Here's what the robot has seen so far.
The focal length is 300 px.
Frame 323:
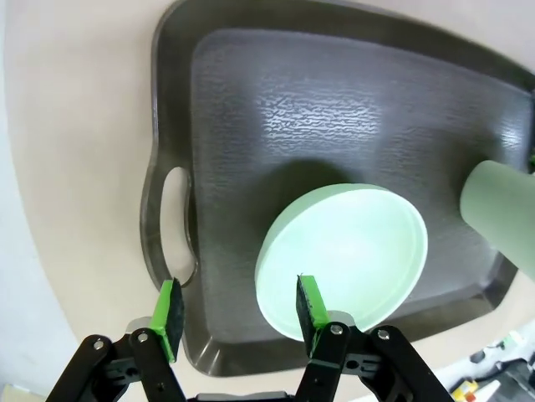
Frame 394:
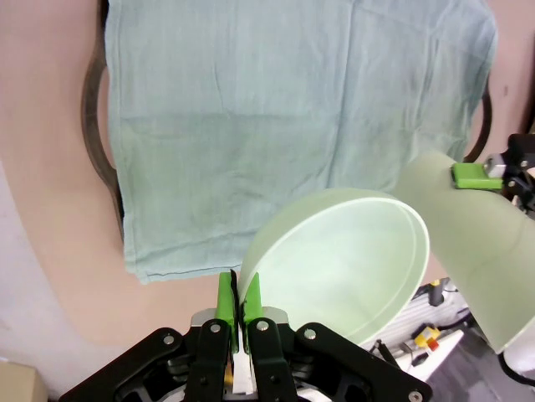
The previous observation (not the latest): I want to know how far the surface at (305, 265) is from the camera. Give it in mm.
about 186 millimetres

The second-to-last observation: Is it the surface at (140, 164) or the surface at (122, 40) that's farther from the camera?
the surface at (140, 164)

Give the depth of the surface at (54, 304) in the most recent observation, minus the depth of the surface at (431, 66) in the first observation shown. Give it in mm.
1111 millimetres

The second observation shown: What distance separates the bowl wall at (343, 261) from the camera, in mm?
about 181 millimetres

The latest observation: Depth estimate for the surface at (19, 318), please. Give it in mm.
about 1288 millimetres

